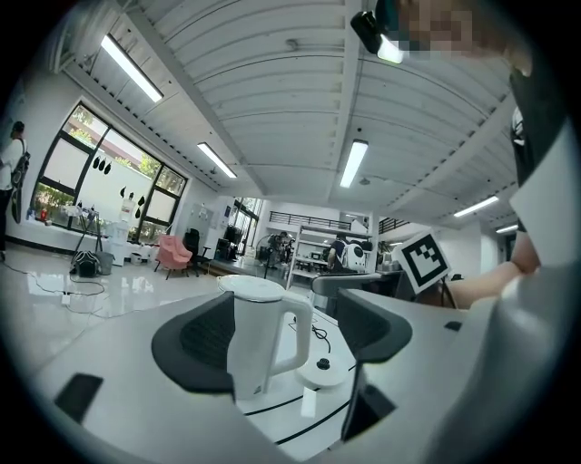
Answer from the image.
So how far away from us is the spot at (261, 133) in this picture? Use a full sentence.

From where the picture was taken, the spot at (261, 133) is about 198cm away.

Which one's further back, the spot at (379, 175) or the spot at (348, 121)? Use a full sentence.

Of the spot at (379, 175) and the spot at (348, 121), the one sitting further away is the spot at (379, 175).

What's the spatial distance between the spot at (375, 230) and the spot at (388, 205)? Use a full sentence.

A string stretched from the spot at (375, 230) to the spot at (388, 205) would measure 85cm.

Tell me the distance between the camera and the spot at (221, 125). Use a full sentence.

The spot at (221, 125) lies at roughly 183cm from the camera.

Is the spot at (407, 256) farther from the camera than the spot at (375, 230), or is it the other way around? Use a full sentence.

Of the spot at (407, 256) and the spot at (375, 230), the camera is farther from the spot at (375, 230).

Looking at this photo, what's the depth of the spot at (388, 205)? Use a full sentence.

The camera is separated from the spot at (388, 205) by 337cm.

